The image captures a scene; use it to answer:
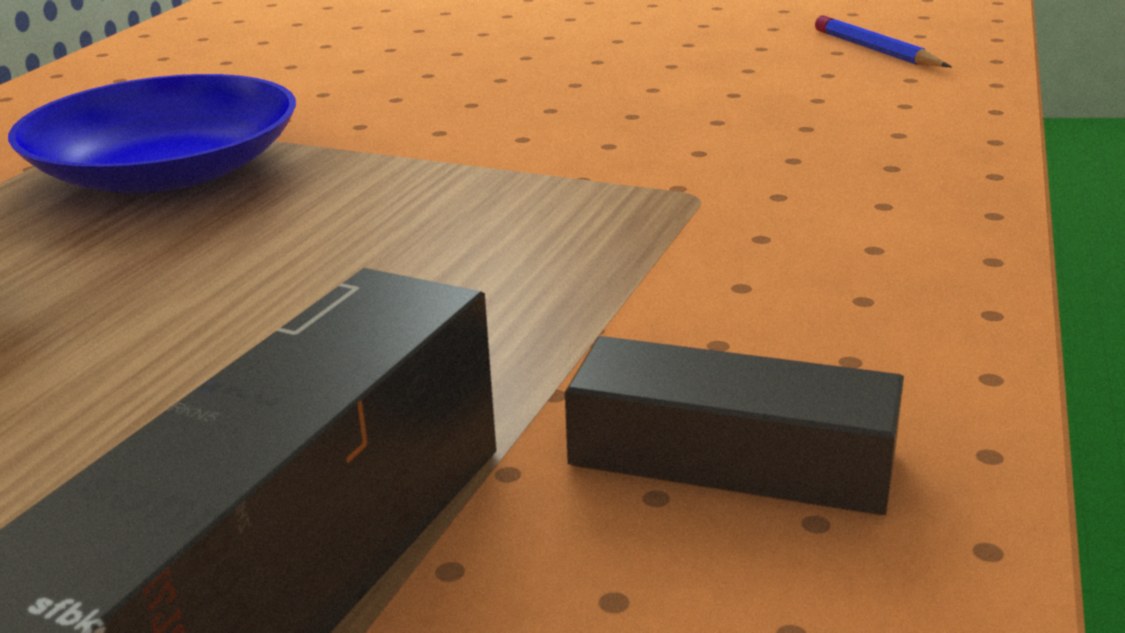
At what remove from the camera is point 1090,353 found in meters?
1.949

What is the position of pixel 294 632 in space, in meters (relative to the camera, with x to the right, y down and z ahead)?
(-0.058, 0.068, 0.261)

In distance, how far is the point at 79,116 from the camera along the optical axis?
553 millimetres

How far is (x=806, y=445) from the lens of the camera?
0.990 ft

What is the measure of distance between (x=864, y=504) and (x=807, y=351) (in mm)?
83

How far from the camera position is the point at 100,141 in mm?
552

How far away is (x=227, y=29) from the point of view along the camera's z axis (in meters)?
0.745

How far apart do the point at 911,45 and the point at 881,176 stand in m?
0.165

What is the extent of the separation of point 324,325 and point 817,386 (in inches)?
4.96

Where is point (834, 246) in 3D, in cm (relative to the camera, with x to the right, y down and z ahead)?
(10.0, -2.6, 44.5)

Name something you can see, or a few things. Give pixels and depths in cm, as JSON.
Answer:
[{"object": "block", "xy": [736, 422], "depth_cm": 30.5}]

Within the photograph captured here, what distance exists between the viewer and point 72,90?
64.6cm

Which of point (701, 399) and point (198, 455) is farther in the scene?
point (701, 399)

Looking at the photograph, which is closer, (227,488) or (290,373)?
(227,488)

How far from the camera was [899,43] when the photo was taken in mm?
638

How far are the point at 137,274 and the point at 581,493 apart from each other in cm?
21.3

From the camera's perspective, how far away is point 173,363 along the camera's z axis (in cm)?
38.5
